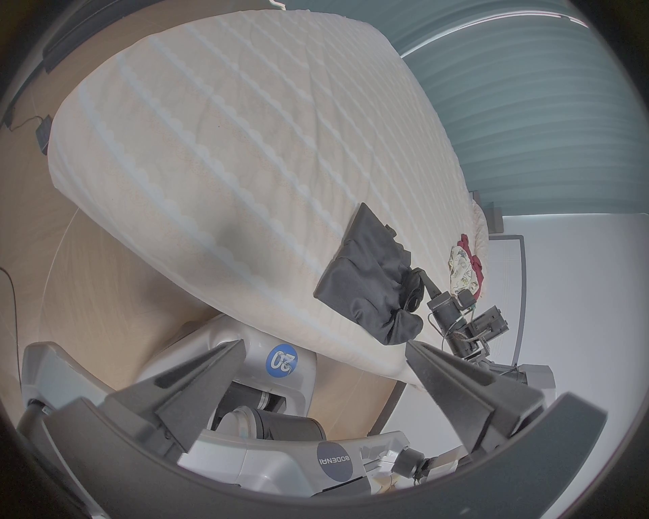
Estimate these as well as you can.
### What depth would a depth sensor at the camera report for pixel [378, 275]?
0.341 m.

### What depth would a depth sensor at the camera report for pixel [201, 269]?
0.187 m.

### What depth would a depth sensor at the camera report for pixel [371, 386]?
1.383 m.

### What depth would a depth sensor at the camera report for pixel [196, 139]?
0.166 m.

